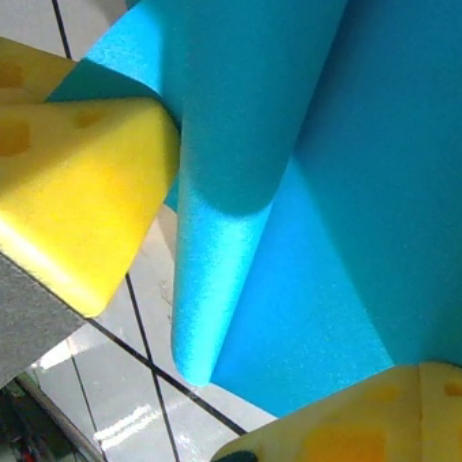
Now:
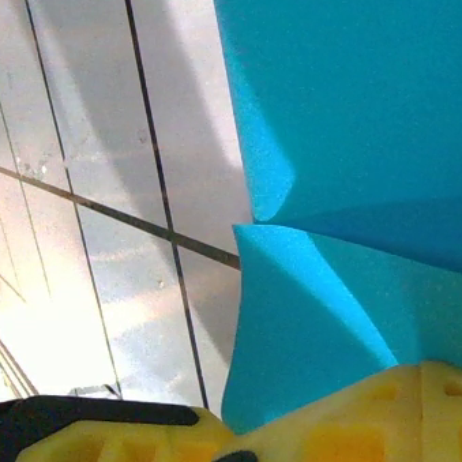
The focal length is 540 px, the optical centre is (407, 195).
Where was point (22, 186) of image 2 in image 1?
out of view
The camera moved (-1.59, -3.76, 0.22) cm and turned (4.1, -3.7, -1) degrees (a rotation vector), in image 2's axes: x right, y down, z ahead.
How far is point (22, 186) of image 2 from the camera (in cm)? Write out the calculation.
In image 1: out of view, so can't triangulate
Depth by eye: about 29.5 cm
